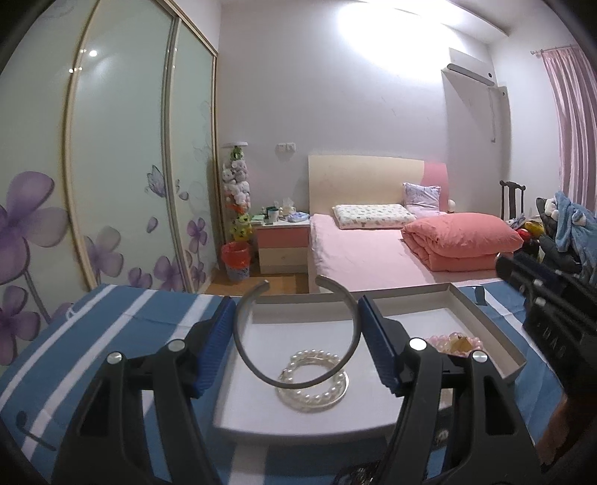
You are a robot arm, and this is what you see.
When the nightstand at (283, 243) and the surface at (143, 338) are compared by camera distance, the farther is the nightstand at (283, 243).
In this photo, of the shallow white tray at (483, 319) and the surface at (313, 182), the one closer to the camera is the shallow white tray at (483, 319).
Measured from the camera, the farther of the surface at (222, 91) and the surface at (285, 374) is the surface at (222, 91).
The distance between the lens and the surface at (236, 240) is 2.05 m.
